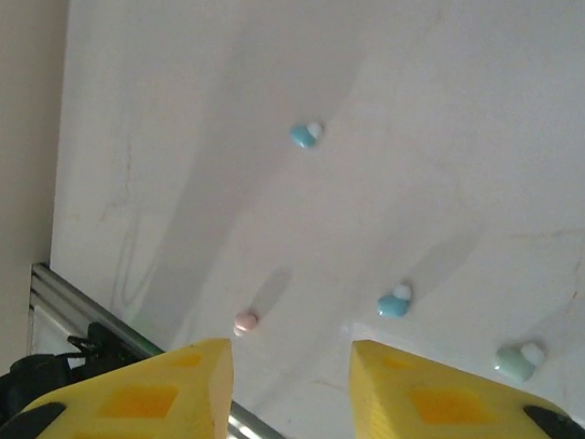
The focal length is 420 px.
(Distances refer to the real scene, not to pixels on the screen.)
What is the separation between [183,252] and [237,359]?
0.125 metres

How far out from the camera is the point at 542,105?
0.794 feet

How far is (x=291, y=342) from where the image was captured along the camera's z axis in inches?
14.36

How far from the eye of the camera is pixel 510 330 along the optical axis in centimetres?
25.8

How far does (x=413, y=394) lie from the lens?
0.070 meters

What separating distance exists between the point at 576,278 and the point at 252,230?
0.810 ft

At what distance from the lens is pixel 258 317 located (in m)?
0.388

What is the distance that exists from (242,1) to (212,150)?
141 mm

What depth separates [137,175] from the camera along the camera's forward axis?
498 millimetres

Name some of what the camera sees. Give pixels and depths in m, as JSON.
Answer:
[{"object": "mint bud", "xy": [517, 358], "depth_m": 0.255}, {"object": "metal rail", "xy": [83, 310], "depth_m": 0.592}, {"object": "loose pink bud", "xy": [246, 321], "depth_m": 0.383}]

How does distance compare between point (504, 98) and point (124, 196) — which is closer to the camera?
point (504, 98)

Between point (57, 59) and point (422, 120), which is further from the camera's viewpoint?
point (57, 59)

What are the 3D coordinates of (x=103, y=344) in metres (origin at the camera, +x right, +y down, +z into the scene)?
(-0.243, 0.161, 0.543)

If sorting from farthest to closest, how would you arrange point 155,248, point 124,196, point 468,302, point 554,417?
point 124,196 → point 155,248 → point 468,302 → point 554,417

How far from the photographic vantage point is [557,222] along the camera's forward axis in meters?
0.241

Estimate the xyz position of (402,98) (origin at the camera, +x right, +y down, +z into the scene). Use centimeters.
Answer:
(7.7, -8.4, 29.4)

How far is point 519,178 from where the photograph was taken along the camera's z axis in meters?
0.251

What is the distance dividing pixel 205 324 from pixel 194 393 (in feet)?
1.254
